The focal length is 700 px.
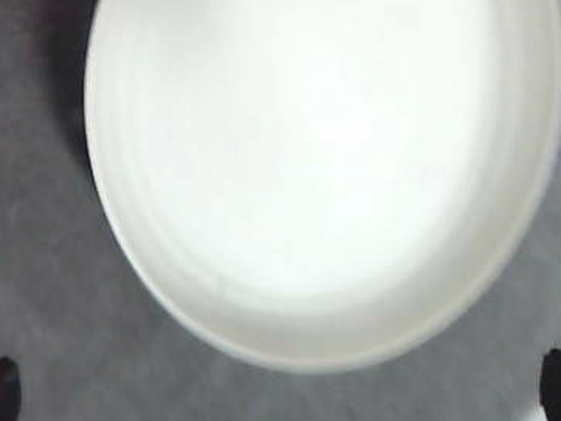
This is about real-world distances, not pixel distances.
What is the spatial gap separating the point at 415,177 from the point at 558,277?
0.115 metres

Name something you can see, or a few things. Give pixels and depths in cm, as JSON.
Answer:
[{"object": "white plate", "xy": [327, 95], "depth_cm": 27.9}]

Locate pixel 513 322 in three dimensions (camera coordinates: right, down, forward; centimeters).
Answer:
(11.8, 5.7, 35.8)

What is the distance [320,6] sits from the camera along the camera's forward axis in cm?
27.0

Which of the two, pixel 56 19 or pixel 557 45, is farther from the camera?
pixel 557 45

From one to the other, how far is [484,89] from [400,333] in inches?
4.40

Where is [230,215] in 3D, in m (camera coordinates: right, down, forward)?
(-0.019, 0.002, 0.273)

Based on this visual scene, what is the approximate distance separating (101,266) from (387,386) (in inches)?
5.87

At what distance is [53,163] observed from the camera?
251mm

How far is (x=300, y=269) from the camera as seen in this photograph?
0.949 feet

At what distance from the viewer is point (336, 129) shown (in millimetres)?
284

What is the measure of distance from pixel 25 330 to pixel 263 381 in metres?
0.102

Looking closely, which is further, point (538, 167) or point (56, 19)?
point (538, 167)

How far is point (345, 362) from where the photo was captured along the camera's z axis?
11.20 inches

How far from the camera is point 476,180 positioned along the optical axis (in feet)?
1.025

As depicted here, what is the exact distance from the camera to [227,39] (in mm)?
257

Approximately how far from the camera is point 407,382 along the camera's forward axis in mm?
338

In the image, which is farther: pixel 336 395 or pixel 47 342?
pixel 336 395
